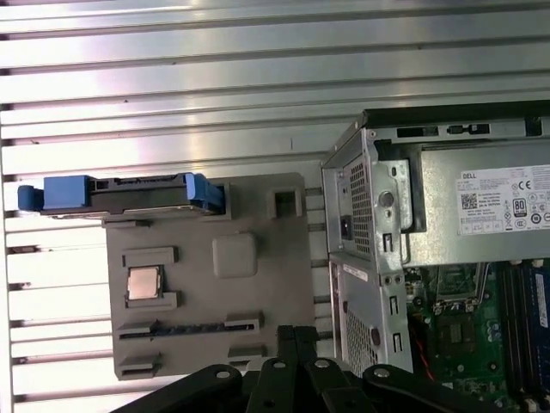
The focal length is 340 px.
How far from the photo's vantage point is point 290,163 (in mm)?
382

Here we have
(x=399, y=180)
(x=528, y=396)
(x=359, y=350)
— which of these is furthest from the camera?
(x=528, y=396)

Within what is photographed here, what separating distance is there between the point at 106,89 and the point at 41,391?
339mm

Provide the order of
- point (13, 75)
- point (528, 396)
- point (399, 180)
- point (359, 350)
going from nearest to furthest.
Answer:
1. point (399, 180)
2. point (359, 350)
3. point (528, 396)
4. point (13, 75)

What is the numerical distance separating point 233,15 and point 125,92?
0.497 ft

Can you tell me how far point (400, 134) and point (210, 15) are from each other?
28.9 cm

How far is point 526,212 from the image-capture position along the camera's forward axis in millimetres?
224

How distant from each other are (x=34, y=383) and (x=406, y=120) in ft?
1.464

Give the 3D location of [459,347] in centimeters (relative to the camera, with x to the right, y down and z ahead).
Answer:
(19.8, 14.5, 35.9)

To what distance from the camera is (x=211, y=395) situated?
101 millimetres

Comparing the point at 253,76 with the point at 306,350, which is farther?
the point at 253,76

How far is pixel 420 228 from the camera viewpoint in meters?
0.211

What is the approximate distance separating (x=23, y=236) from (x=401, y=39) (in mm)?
481

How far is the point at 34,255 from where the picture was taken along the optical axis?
371 millimetres

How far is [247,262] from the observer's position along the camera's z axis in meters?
0.230

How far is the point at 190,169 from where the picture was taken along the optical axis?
0.379m

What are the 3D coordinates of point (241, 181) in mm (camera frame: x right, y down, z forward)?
(-34, -32, 372)

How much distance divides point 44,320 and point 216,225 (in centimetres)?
21.6

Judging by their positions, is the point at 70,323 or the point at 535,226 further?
the point at 70,323

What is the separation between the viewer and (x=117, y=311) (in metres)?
0.362

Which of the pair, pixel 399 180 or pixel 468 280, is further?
pixel 468 280

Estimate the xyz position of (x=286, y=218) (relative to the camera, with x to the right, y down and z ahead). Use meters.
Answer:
(0.015, 0.008, 0.371)

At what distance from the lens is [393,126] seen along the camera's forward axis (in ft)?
0.701
